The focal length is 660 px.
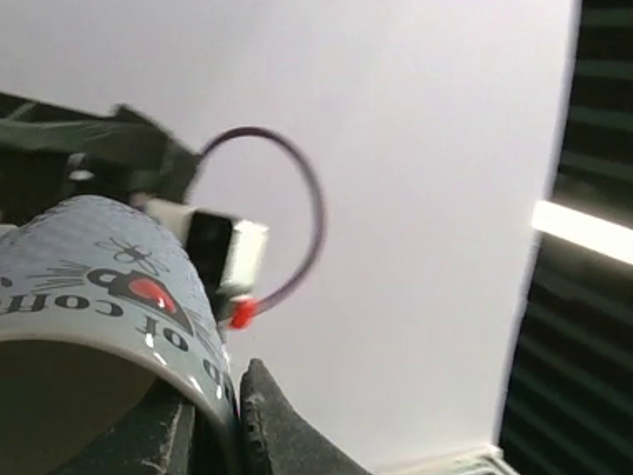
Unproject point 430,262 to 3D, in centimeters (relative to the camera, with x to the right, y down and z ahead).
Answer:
(13.9, 3.2, 83.8)

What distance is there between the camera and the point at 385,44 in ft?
2.375

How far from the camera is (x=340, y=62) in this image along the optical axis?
0.712 m

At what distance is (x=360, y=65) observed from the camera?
0.721m

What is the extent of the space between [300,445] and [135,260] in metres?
0.063

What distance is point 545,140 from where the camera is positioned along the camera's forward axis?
2.751 ft

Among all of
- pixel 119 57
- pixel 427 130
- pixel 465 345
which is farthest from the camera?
pixel 465 345

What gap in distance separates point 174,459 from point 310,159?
663 mm

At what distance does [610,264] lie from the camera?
2.159m

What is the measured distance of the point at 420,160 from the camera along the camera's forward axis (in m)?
0.783

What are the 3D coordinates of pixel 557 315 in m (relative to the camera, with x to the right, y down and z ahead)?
(0.821, 0.273, 2.358)

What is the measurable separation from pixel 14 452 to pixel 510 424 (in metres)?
2.676

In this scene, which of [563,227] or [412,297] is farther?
[563,227]

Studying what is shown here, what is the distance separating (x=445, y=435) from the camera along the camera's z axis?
0.954m

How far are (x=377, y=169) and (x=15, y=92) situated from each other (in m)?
0.396

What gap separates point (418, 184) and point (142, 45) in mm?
352

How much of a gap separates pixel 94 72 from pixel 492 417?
2.391 ft

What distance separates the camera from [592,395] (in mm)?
2245

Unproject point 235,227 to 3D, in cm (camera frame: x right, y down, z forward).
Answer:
(-4.5, -0.5, 35.7)

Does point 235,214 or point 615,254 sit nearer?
point 235,214

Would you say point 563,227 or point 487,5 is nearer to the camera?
point 487,5

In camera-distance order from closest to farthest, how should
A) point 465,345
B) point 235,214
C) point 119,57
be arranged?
point 119,57, point 235,214, point 465,345

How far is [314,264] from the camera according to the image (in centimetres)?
77.6
